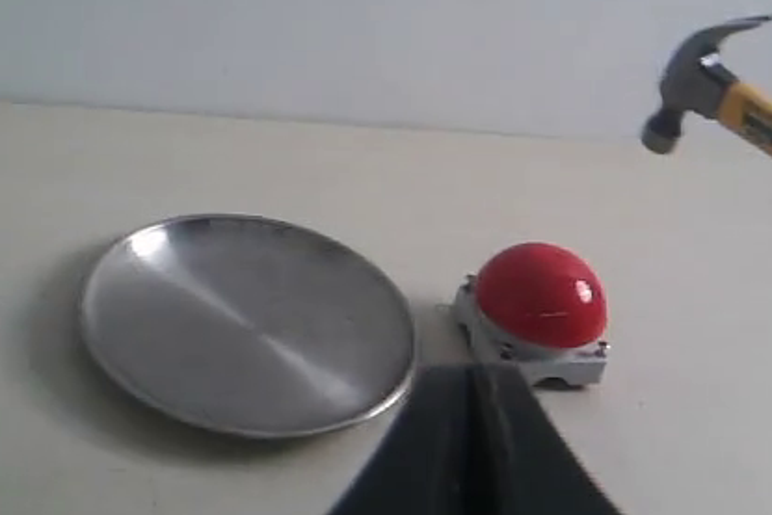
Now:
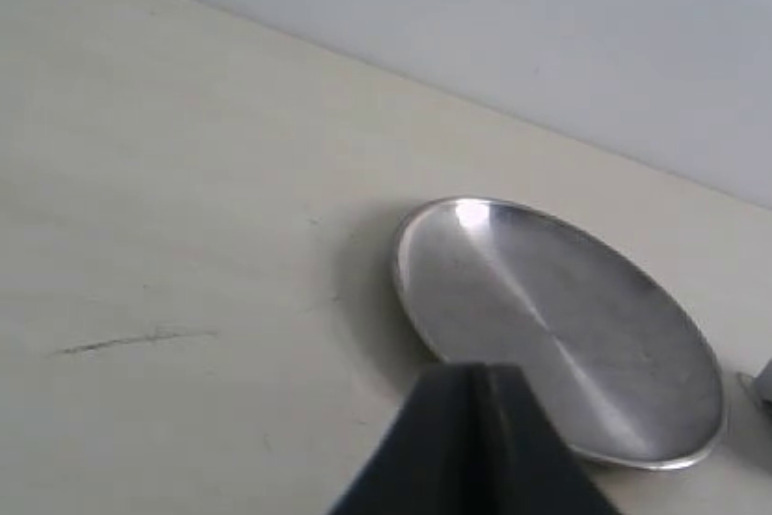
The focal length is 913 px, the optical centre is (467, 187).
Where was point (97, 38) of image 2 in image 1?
out of view
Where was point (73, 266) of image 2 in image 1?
out of view
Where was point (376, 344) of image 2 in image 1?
[76, 399]
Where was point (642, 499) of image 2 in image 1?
[348, 449]
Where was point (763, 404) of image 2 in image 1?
[458, 327]
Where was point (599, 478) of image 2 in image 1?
[307, 448]
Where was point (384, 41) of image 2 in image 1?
[47, 76]
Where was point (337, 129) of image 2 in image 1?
[11, 186]
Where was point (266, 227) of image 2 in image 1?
out of view
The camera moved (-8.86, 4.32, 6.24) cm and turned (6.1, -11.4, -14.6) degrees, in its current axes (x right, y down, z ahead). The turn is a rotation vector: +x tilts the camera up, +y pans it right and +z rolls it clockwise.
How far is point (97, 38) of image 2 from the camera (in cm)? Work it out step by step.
Same point in image 1: out of view, so can't triangulate
Depth ~ 54.8 cm
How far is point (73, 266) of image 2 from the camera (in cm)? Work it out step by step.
Same point in image 1: out of view, so can't triangulate
Depth ~ 38.6 cm
